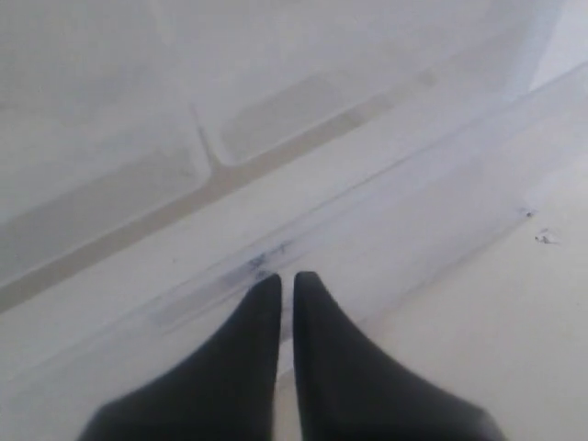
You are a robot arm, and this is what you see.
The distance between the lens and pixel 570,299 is 9.2 inches.
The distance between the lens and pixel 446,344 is 9.0 inches.
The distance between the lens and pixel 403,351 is 9.0 inches.
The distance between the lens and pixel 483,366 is 8.7 inches.
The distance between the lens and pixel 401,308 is 9.6 inches.
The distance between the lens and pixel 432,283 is 9.9 inches.
